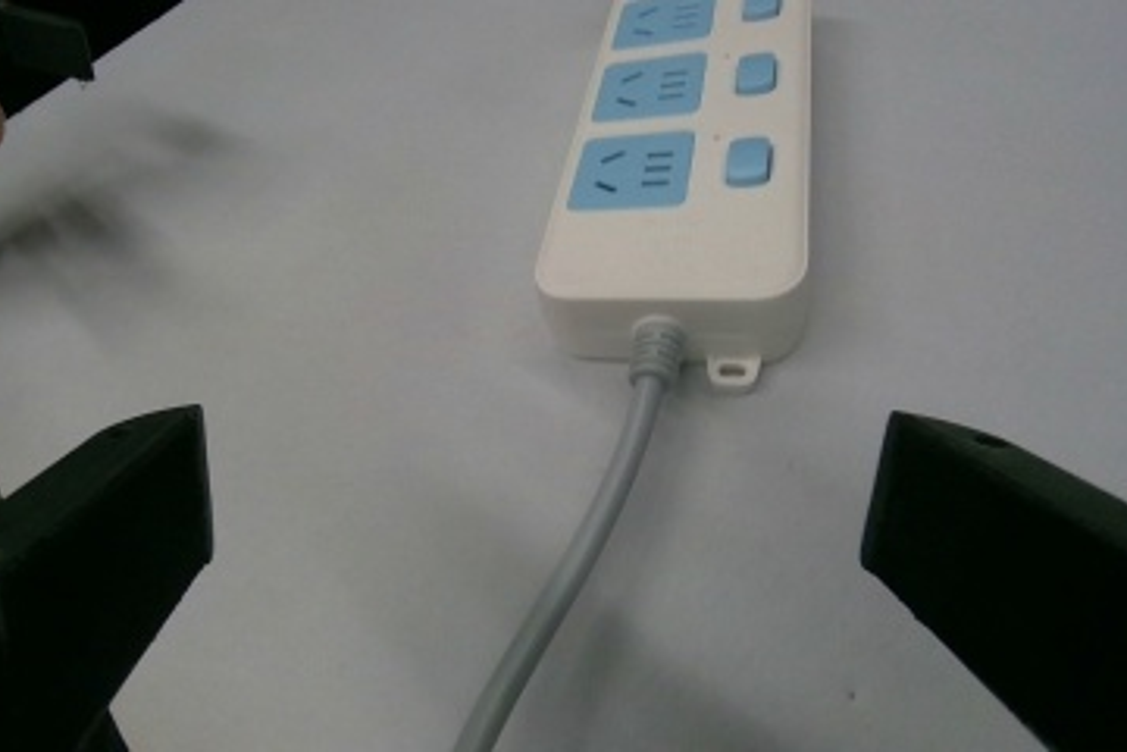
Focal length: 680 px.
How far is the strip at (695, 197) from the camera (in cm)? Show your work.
Actual size: about 6.8 cm
Opposite edges: (558, 197), (806, 197)
Size in the image = 806 - 558 = 248 px
Distance from the camera = focal length * actual size / size in the image = 680 * 6.8 / 248 = 18.6 cm
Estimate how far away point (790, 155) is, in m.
0.19
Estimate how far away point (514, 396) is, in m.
0.20
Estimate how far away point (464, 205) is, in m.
0.27
